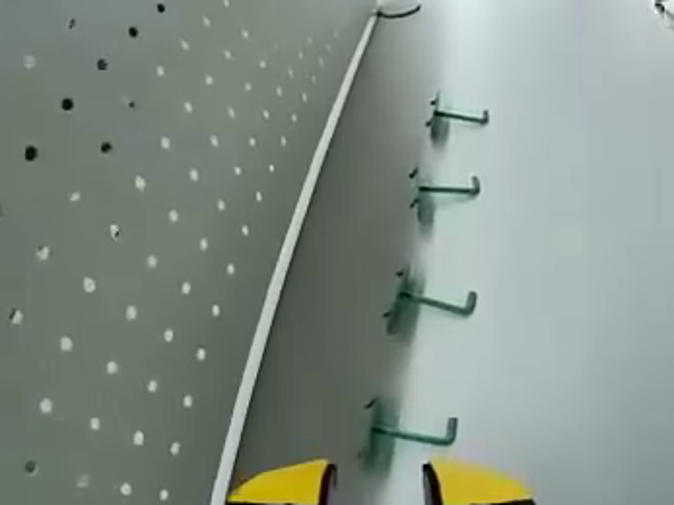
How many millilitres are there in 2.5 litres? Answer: There are 2,500 millilitres in 2.5 litres.
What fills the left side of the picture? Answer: A perforated panel
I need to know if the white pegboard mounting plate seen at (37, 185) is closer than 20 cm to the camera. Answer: Yes.
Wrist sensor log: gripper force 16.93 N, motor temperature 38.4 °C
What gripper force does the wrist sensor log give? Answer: The log gives a gripper force of 16.93 N.
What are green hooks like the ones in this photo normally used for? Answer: They are normally used for hanging up tools or other items.
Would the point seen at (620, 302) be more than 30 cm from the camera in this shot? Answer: No.
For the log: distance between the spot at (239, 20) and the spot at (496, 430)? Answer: About 27.4 cm apart.
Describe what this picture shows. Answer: A gripper with yellow-tipped fingers faces a row of four green hooks beside a greyish panel full of holes.
